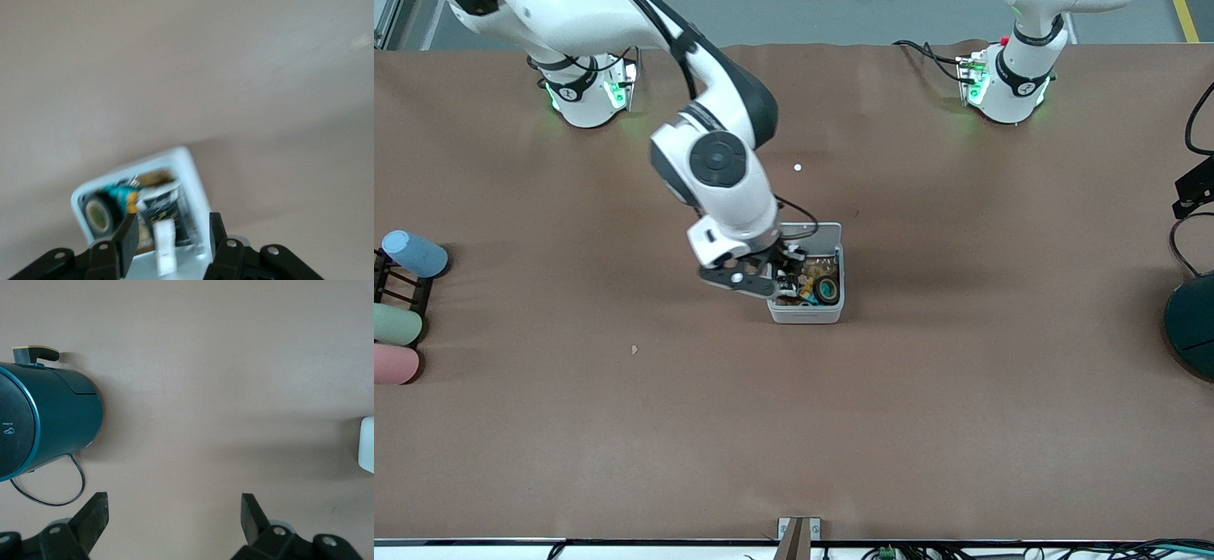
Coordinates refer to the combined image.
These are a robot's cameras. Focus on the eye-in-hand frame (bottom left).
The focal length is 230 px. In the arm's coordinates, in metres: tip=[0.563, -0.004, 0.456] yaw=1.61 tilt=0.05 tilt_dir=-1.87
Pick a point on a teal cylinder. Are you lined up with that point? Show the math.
Teal cylinder: pixel (44, 422)
Where the gripper would land: (193, 433)
Error right in the image ≈ -0.250 m
Error up in the image ≈ 0.050 m
Image right, in the arm's axes = (cos(yaw), sin(yaw)) = (cos(1.61), sin(1.61)) = (-0.039, 0.999)
Image up, in the arm's axes = (-sin(yaw), cos(yaw)) = (-0.999, -0.039)
Move = error right · image right + error up · image up = -0.250 · (-0.039, 0.999) + 0.050 · (-0.999, -0.039) = (-0.040, -0.252) m
Goal = tip + move = (0.563, -0.004) + (-0.040, -0.252) = (0.523, -0.256) m
Length of the move = √((-0.040)² + (-0.252)²) = 0.255 m
Lined up (within 0.02 m)? 0.255 ≥ 0.02, so no
